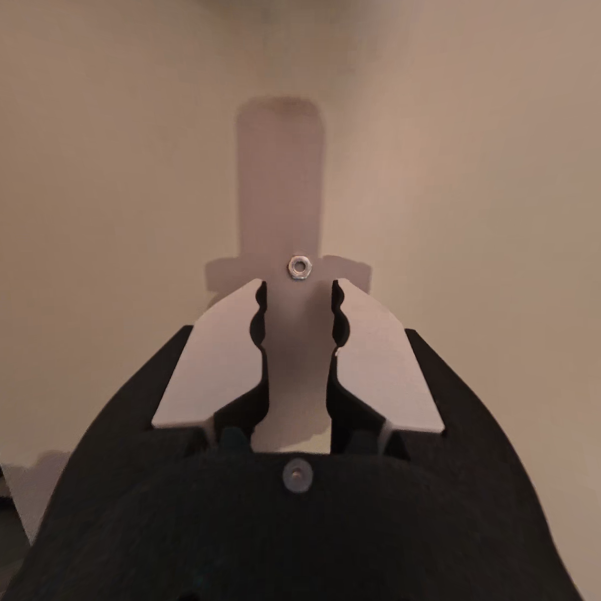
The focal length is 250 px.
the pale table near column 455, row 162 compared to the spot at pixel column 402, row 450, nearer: The spot at pixel column 402, row 450.
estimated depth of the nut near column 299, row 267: 159 mm.
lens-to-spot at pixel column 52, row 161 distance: 144 mm.
